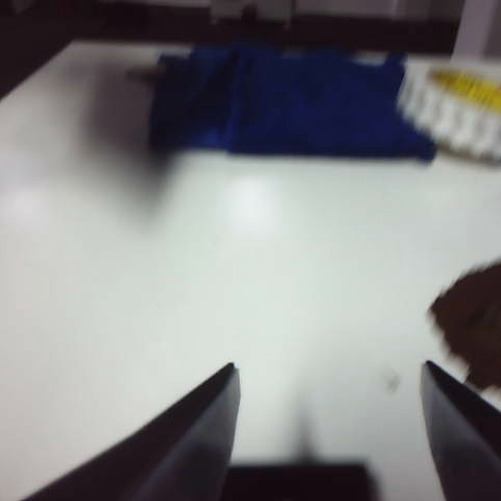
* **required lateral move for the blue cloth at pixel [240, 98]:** left
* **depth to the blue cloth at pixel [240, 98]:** 369mm
